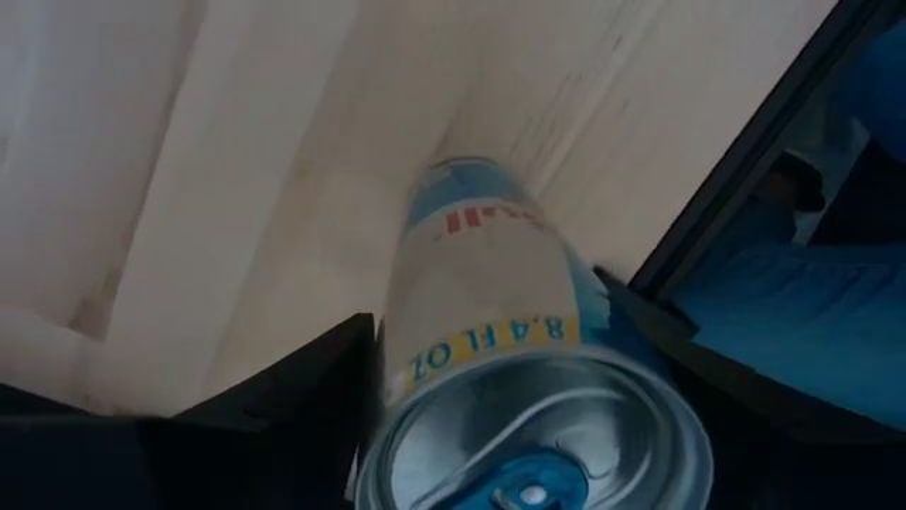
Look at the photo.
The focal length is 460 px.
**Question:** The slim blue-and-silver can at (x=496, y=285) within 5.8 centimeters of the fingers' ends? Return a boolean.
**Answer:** True

